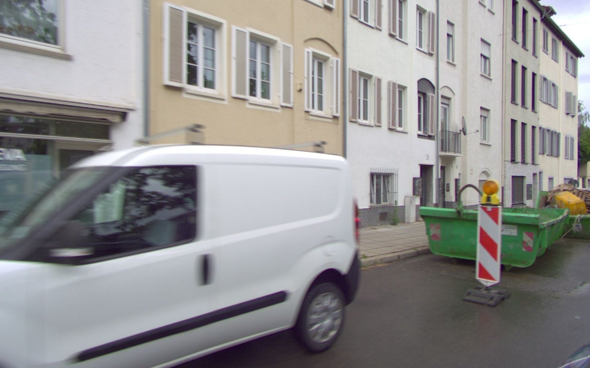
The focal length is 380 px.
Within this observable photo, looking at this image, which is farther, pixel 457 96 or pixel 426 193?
pixel 457 96

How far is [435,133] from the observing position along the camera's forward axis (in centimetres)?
1603

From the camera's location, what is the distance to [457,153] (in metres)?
16.7

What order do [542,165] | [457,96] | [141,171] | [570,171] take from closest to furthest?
[141,171], [457,96], [542,165], [570,171]

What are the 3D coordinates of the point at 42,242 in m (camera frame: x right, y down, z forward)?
(-2.31, 0.52, 3.26)

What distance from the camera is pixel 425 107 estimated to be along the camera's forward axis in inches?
627

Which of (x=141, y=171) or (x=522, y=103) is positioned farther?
(x=522, y=103)

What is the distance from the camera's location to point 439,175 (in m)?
16.9

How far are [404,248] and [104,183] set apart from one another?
7.83 meters

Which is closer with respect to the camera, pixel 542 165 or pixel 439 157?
pixel 439 157

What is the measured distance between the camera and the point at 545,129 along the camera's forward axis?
2698 cm

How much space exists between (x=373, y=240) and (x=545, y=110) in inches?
926

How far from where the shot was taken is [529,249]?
6.94 meters

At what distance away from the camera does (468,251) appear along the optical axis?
301 inches

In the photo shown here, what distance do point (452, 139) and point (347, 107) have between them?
7728 mm

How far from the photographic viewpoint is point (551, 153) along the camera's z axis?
2813 centimetres

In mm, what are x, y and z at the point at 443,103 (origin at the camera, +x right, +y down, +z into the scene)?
(6351, -3328, 16805)

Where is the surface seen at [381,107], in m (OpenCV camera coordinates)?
(3.00, -2.57, 13.42)

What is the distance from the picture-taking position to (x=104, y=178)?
2253 mm

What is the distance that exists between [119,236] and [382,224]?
36.1 ft

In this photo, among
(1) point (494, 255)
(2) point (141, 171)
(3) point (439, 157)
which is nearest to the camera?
(2) point (141, 171)

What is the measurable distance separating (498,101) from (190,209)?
22074 millimetres

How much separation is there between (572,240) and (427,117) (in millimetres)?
6394
